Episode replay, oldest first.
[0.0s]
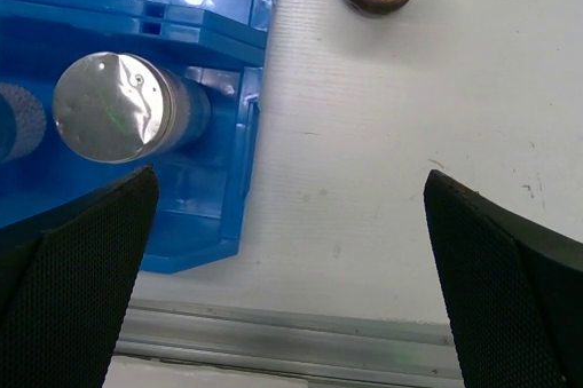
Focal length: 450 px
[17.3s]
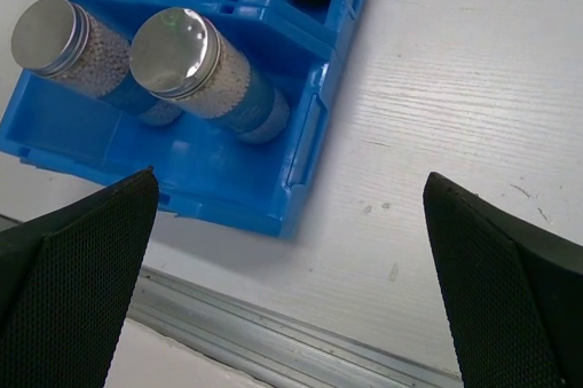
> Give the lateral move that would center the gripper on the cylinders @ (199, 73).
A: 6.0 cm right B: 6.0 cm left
B: 6.0 cm left
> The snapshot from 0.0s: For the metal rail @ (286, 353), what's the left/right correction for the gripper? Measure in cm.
1.3 cm left
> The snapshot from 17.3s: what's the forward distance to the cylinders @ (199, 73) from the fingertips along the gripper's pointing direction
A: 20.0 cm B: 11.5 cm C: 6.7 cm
B: 11.5 cm
